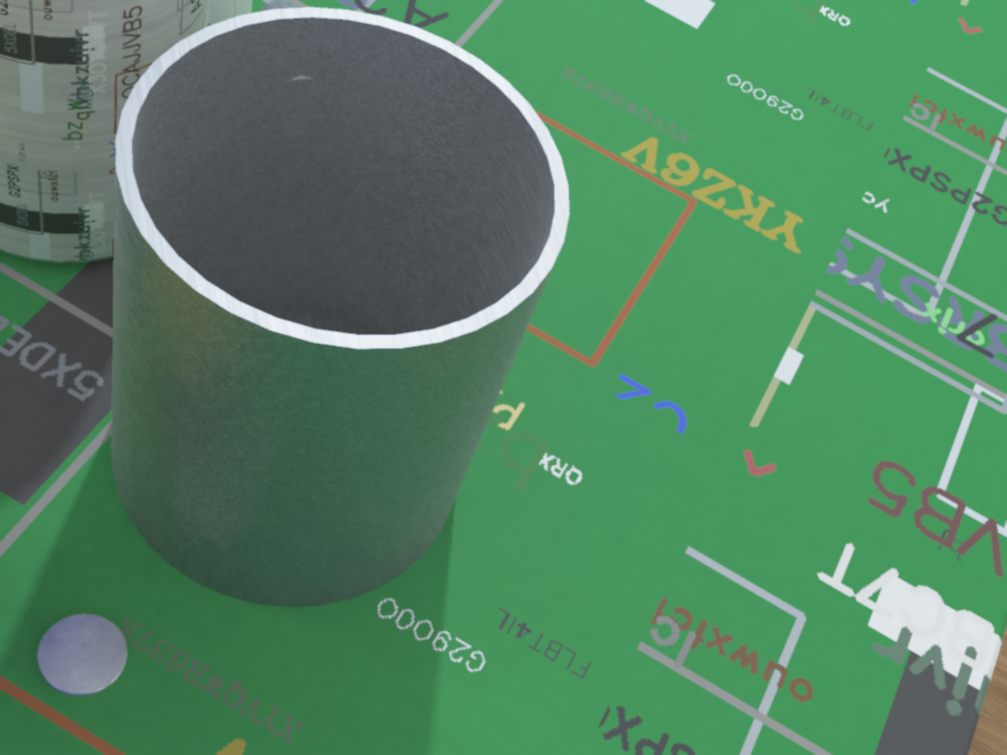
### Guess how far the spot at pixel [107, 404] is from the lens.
361 mm

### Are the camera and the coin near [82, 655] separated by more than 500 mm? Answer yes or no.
No

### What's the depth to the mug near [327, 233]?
359 mm

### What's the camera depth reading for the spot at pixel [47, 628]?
323 mm

